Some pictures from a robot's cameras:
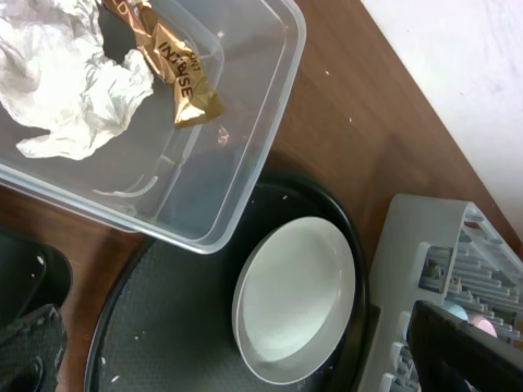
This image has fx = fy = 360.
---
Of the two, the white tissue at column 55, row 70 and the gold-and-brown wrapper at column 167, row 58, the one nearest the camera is the white tissue.
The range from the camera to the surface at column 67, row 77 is 22.3 cm.
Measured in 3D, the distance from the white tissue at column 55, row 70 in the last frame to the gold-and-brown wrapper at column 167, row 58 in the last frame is 8.5 cm.
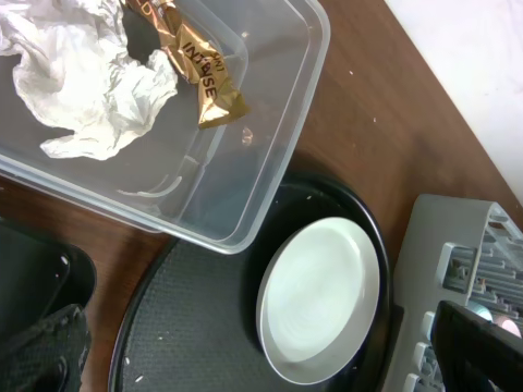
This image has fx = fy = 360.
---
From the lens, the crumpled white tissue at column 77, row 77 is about 22.6 cm away.
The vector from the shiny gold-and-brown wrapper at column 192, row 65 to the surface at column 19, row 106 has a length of 12.3 cm.
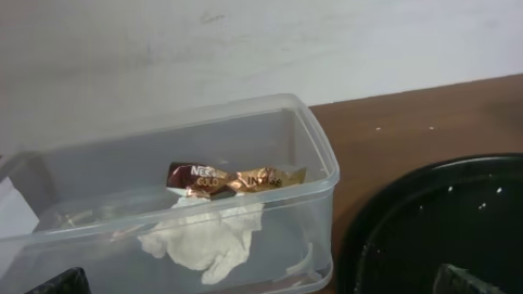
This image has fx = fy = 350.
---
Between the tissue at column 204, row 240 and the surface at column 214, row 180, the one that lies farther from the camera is the surface at column 214, row 180.
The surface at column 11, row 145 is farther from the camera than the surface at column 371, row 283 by 35.9 cm.
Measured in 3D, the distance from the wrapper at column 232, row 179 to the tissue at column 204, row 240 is 14.1 cm.
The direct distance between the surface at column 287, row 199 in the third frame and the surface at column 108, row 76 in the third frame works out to 47.0 cm.
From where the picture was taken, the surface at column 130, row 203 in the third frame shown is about 43.0 cm away.
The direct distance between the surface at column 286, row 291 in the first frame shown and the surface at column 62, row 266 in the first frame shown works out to 24.6 cm.
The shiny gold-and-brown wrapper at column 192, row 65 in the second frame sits 27.8 cm from the camera.
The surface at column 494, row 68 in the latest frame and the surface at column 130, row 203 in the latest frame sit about 63.9 cm from each other.
